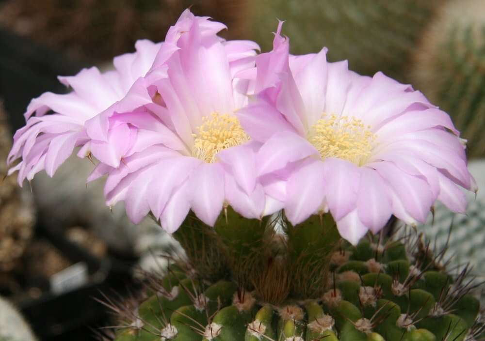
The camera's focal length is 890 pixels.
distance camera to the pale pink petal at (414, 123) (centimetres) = 26.3
